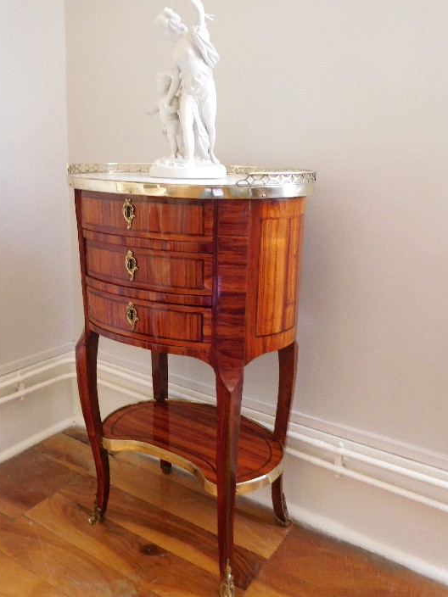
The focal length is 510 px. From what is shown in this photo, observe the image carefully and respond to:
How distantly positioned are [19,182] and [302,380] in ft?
3.64

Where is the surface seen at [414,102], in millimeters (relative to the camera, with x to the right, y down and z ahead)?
(440, -454, 1178)

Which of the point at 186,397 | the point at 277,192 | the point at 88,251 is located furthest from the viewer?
the point at 186,397

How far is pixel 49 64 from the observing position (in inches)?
68.0

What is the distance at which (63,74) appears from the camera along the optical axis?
1.77 metres

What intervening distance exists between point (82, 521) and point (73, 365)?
25.7 inches

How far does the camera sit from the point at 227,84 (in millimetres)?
1441

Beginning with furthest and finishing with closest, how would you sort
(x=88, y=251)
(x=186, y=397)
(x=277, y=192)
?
(x=186, y=397) > (x=88, y=251) > (x=277, y=192)

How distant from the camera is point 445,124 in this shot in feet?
3.78

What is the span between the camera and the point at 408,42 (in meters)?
1.16

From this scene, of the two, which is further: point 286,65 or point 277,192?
point 286,65

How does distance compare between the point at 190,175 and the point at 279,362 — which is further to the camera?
the point at 279,362

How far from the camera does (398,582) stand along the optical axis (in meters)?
1.28

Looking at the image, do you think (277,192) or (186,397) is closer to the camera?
(277,192)

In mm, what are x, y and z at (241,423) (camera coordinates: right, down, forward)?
(50, 356, 1468)

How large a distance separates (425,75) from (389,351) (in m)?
0.66

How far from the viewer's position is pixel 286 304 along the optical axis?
1.16 meters

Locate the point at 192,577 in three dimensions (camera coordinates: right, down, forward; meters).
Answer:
(-0.08, 0.69, 1.28)

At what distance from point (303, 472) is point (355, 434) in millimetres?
204

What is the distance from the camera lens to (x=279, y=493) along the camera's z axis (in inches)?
56.1

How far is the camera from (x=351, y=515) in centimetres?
142

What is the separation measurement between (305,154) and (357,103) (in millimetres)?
183

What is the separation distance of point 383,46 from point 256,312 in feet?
2.29
